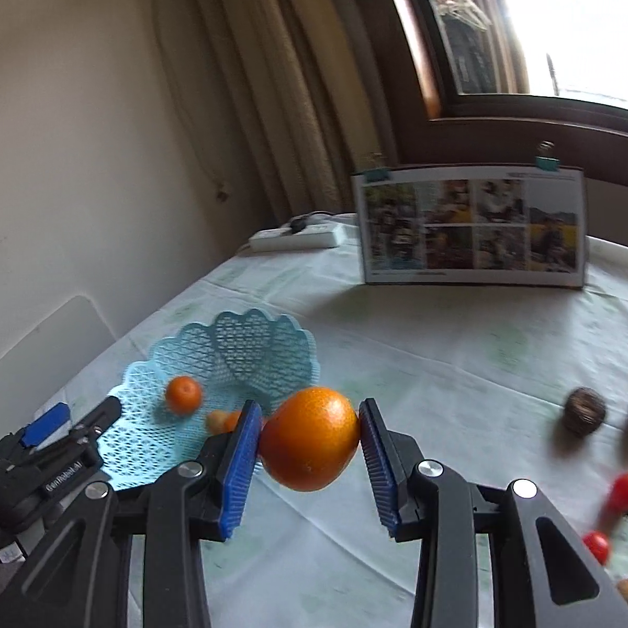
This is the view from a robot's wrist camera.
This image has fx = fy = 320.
How far does the large orange at [311, 437] sit from the basket at [250, 355], in centimeters? 23.1 centimetres.
Confirm or deny: the large orange at [311, 437] is wider than 4.8 centimetres. (yes/no) No.
Which object lies further away from the lens, the large orange at [311, 437] or the basket? The basket.
How much distance separates the camera from the small orange oval fruit at [183, 392], in centimeters? 28.5 centimetres.
